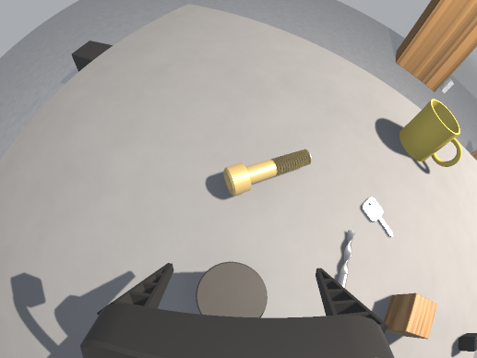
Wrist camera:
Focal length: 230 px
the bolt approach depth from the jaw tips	0.109 m
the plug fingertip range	0.373 m
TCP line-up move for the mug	right: 0.275 m, then up: 0.096 m
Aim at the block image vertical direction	down
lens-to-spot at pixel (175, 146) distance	0.256 m
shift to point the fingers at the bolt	right: 0.015 m, then up: 0.043 m
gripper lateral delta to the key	right: 0.159 m
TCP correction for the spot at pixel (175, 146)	left: 0.090 m, then up: 0.069 m
